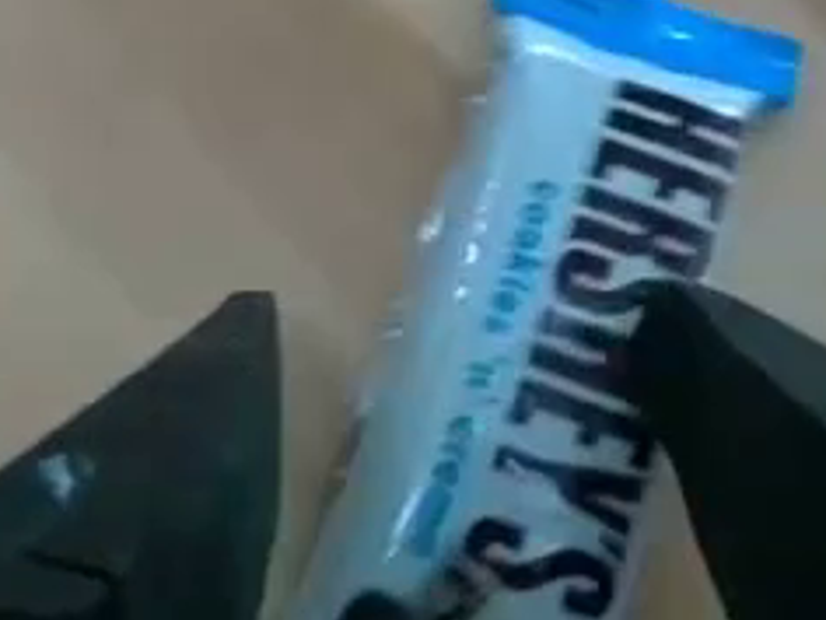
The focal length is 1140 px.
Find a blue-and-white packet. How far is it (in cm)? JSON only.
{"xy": [596, 236], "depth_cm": 11.4}
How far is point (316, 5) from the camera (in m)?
0.133
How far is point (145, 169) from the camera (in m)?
0.128
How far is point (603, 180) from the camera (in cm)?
11.5
